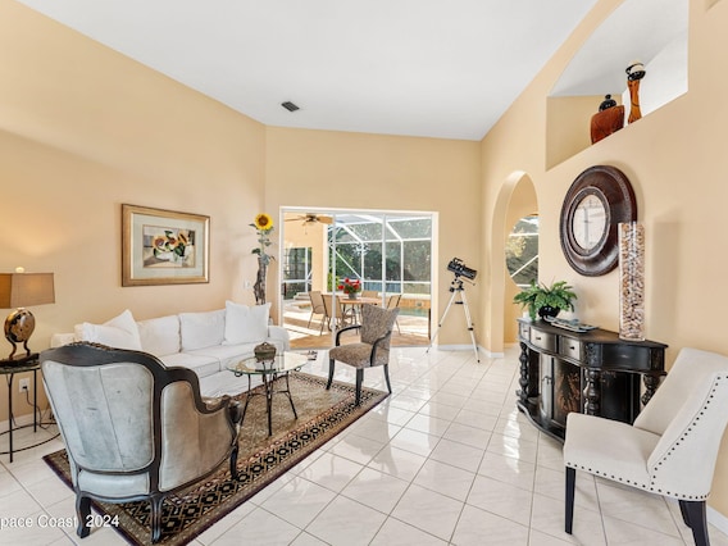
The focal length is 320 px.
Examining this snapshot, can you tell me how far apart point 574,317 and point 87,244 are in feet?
16.7

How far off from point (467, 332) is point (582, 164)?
340 cm

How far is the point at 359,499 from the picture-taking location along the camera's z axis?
2.03 meters

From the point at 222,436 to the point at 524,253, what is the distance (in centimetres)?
632

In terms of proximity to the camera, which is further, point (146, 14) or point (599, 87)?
point (599, 87)

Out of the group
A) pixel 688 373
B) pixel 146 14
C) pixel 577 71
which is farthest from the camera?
pixel 577 71

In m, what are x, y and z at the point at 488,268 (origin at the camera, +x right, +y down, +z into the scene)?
(2.09, -0.08, 5.50)

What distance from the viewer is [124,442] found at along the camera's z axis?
155 cm

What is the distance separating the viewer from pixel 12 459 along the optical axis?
2267mm

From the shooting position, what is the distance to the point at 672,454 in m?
1.68

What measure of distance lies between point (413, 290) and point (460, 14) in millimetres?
4126

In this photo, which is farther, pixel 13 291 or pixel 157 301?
pixel 157 301

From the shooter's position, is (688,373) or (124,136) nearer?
(688,373)

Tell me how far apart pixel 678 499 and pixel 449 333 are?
4092 millimetres

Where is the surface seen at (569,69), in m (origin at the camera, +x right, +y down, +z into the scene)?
(2.13, -2.12, 3.42)

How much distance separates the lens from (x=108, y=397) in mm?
1489

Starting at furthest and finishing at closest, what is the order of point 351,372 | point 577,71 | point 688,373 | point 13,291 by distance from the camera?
1. point 351,372
2. point 577,71
3. point 13,291
4. point 688,373

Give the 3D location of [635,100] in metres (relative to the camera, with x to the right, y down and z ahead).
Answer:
(2.28, -1.46, 2.81)

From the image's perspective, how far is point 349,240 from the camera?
587 centimetres

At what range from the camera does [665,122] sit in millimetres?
2346

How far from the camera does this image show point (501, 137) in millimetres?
5019

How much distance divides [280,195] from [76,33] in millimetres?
2913

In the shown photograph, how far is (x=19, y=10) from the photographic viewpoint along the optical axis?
2713 mm
